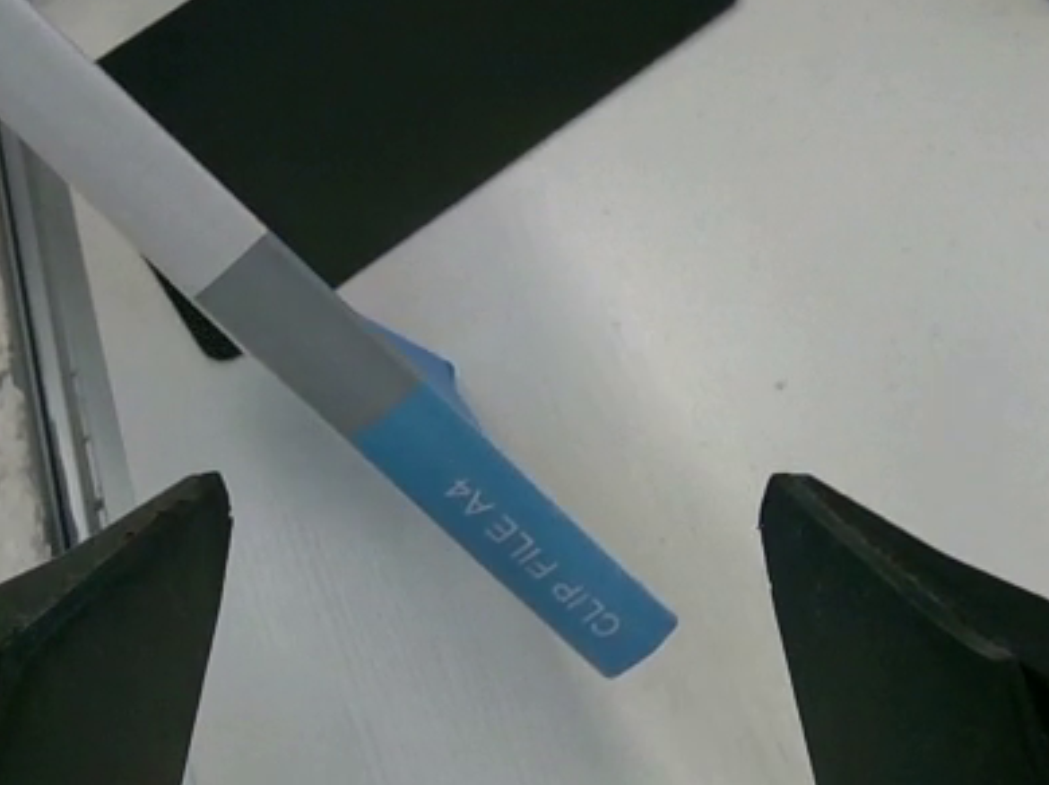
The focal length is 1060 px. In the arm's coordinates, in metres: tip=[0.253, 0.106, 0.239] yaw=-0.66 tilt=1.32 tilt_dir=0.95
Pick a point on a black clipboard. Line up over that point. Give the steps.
Black clipboard: pixel (404, 44)
Where the gripper would land: (573, 634)
Gap right in the picture ≈ -0.094 m
Gap up in the picture ≈ 0.332 m
Picture right, in the arm's axes = (cos(yaw), sin(yaw)) = (cos(-0.66), sin(-0.66)) = (0.790, -0.613)
Picture up, in the arm's axes = (-sin(yaw), cos(yaw)) = (0.613, 0.790)
Move = gap right × picture right + gap up × picture up = -0.094 × (0.790, -0.613) + 0.332 × (0.613, 0.790) = (0.129, 0.320) m
New position = tip + move = (0.253, 0.106) + (0.129, 0.320) = (0.382, 0.426) m
Distance to move = √(0.129² + 0.320²) = 0.345 m
Lined up before the move (within 0.02 m)? 0.345 ≥ 0.02, so no
